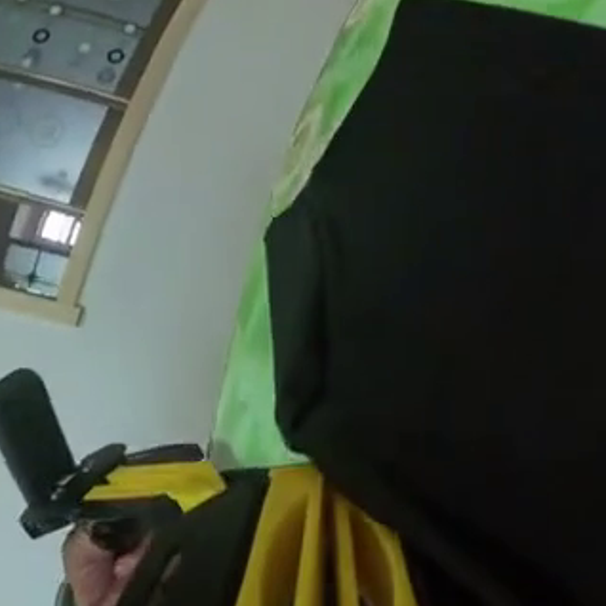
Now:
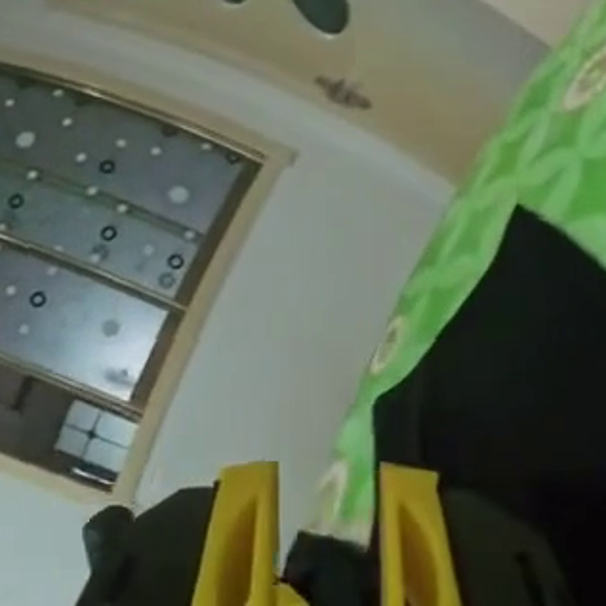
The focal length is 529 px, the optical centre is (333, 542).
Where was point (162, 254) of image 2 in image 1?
[101, 50]
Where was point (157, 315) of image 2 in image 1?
[96, 112]
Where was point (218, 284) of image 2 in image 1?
[161, 76]
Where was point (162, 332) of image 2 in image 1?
[103, 129]
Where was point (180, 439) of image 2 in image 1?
[123, 234]
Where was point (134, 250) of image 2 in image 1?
[69, 49]
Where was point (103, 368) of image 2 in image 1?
[40, 172]
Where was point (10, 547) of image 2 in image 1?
out of view
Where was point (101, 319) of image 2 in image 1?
[36, 123]
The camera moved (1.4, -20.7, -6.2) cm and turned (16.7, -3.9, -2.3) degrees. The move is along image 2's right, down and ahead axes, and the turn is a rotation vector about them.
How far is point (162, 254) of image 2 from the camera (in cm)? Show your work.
Match in image 1: (101, 50)
Lens distortion: too large to triangulate
Depth by eye ≈ 198.7 cm
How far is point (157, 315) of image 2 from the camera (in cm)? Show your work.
Match in image 1: (96, 112)
Lens distortion: too large to triangulate
Depth by eye ≈ 204.0 cm
